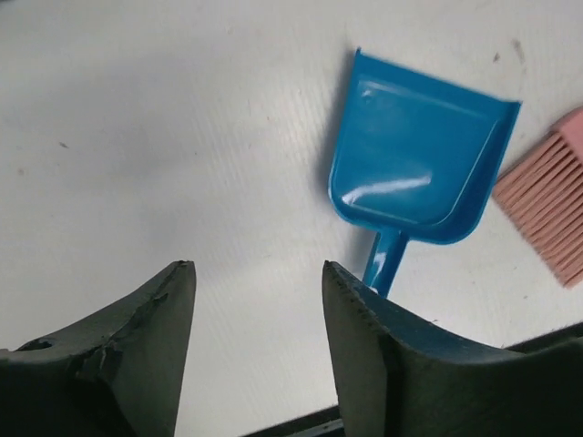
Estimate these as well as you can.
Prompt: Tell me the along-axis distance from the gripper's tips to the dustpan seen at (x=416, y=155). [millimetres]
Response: Still 142 mm.

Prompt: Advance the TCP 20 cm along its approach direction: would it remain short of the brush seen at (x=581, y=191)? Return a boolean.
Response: False

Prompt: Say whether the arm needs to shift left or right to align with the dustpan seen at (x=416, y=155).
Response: Right, I think.

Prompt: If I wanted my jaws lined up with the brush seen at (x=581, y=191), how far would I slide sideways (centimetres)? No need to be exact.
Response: Just about 24 cm to the right.

